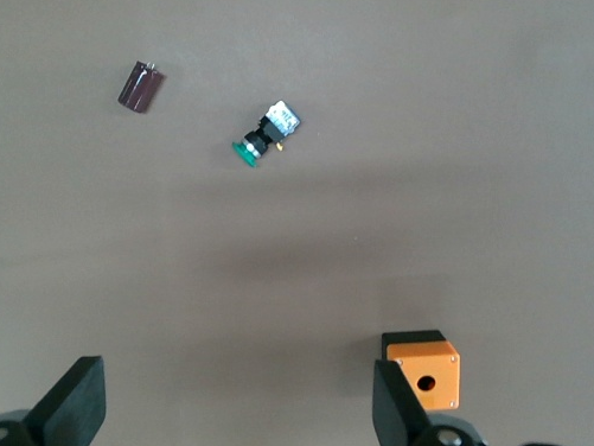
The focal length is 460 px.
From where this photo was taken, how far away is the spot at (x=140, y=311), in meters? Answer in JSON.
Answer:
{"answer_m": 0.580}
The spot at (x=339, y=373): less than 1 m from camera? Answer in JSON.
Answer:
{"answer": true}
